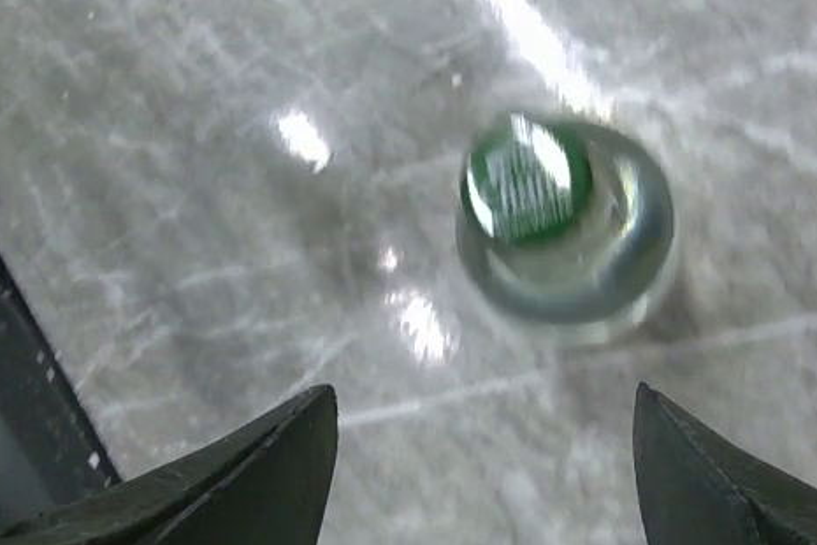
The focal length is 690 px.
Operator: Of the two upright gridlines in a rule-of-thirds overlay, which one, left or right, is closer to the bottle at (568, 217)?
Robot: right
Operator: If the image were cropped to keep only x < width / 2, would the bottle at (568, 217) be cut out?
Robot: yes
